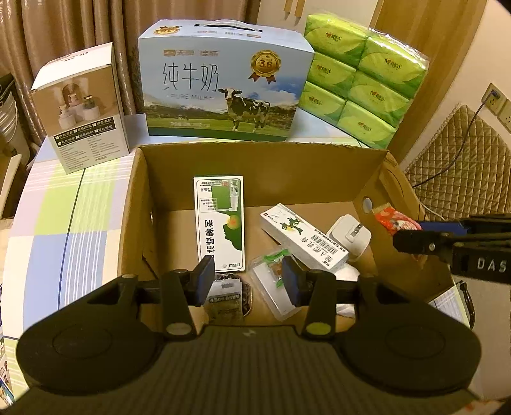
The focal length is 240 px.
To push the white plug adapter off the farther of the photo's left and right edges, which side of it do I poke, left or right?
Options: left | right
right
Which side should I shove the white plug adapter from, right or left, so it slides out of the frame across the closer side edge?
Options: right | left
left
